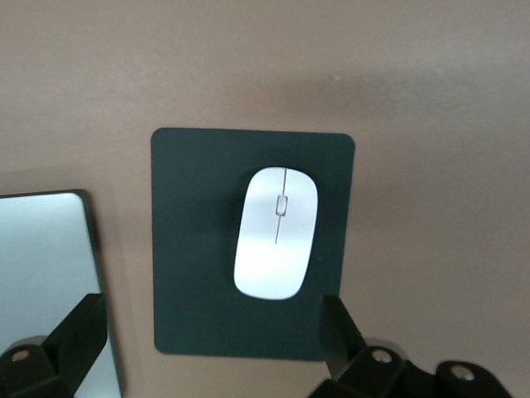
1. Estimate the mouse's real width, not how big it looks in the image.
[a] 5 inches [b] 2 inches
[b]
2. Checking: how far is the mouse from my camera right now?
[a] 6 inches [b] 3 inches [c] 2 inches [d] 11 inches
[d]
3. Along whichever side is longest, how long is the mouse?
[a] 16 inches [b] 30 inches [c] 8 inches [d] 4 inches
[d]
